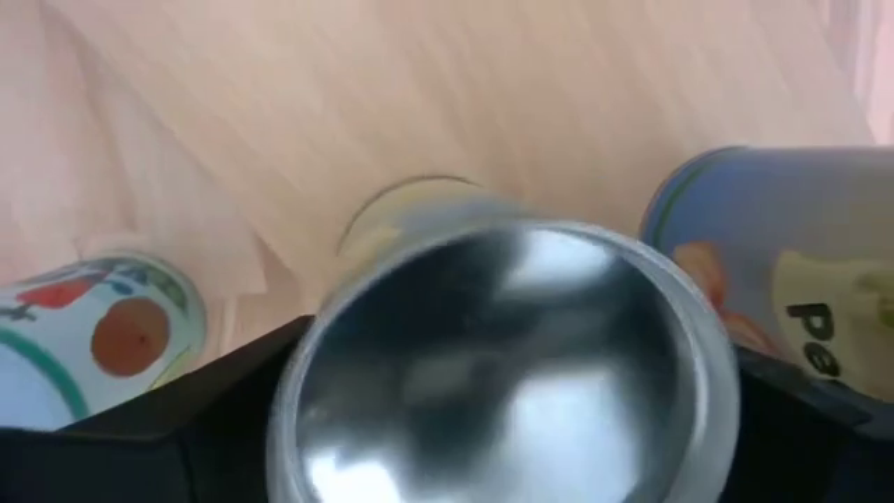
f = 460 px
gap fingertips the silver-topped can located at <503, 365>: 36 mm
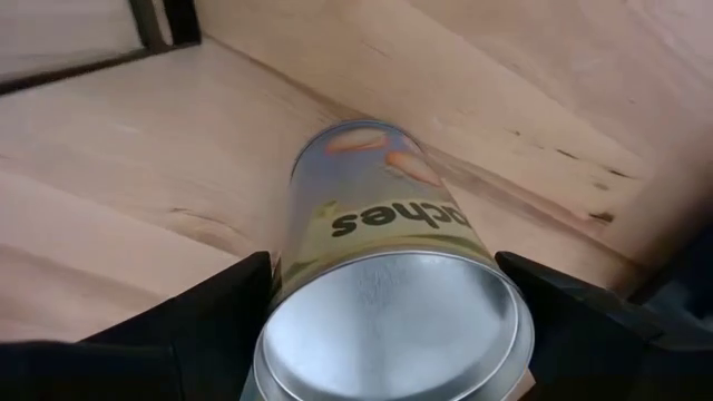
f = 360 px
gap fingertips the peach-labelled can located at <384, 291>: 22 mm
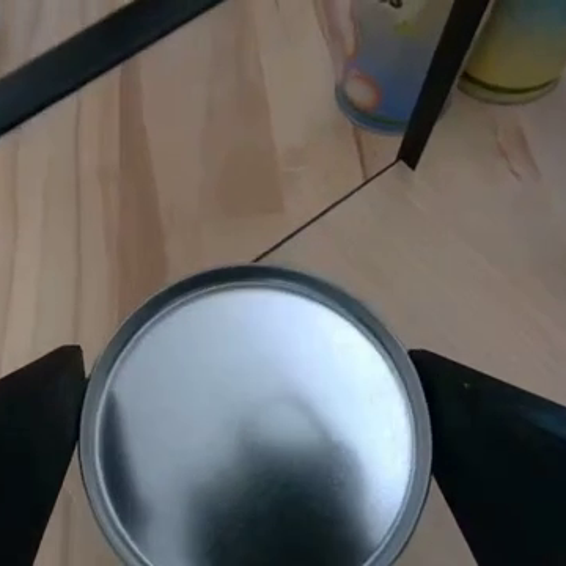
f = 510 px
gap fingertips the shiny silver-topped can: 16 mm
